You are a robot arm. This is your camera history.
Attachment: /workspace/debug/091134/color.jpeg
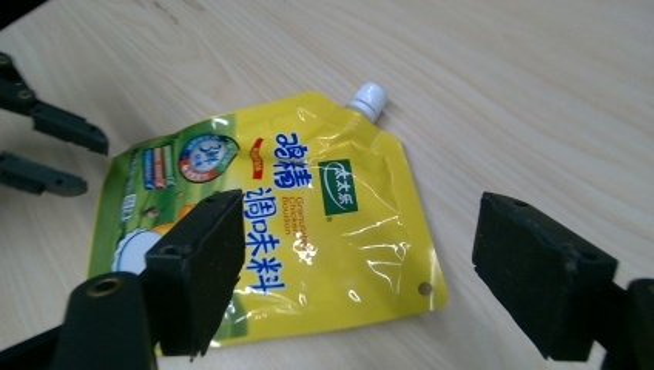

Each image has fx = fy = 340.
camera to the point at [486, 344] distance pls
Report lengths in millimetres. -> 163
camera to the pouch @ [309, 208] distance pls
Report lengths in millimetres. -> 191
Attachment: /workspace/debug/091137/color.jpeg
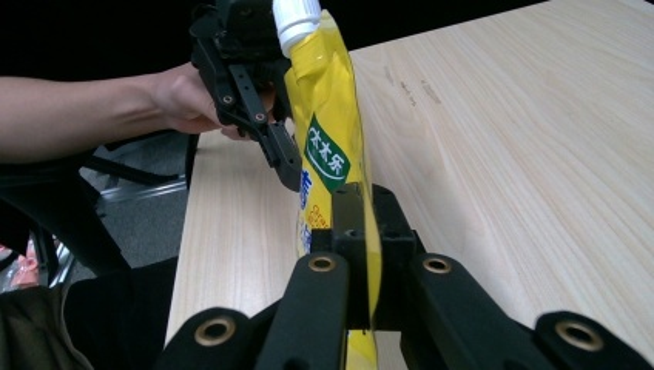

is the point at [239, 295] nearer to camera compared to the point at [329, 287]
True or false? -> false
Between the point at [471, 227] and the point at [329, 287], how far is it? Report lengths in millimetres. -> 235
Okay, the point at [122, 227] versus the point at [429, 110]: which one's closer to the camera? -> point at [429, 110]
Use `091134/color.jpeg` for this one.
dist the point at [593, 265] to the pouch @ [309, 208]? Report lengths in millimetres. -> 141
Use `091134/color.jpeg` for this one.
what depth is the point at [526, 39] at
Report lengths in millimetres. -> 233
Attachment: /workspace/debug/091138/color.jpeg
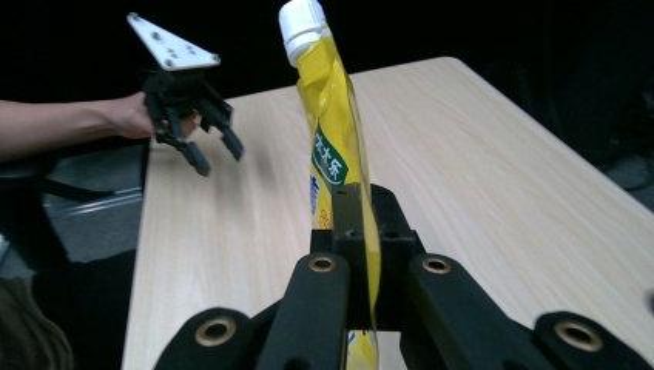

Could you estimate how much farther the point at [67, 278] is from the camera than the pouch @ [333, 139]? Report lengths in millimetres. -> 350
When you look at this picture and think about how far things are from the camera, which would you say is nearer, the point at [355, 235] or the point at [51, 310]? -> point at [355, 235]
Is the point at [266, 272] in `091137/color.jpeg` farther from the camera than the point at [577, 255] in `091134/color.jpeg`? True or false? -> true
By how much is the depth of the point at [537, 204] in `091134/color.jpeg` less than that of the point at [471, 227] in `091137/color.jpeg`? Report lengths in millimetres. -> 81
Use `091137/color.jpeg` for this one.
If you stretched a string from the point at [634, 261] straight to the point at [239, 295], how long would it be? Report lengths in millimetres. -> 285
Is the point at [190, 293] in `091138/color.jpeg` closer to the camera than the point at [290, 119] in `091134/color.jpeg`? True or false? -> false
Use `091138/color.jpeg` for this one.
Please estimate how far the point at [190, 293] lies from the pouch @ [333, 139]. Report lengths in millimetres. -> 314
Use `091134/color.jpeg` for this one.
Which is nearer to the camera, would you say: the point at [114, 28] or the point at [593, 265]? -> point at [593, 265]
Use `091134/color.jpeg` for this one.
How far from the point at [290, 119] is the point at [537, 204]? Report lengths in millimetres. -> 157
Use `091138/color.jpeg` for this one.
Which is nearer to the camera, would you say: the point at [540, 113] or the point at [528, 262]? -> point at [528, 262]
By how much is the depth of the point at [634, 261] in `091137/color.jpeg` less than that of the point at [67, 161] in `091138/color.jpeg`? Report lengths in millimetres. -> 1330
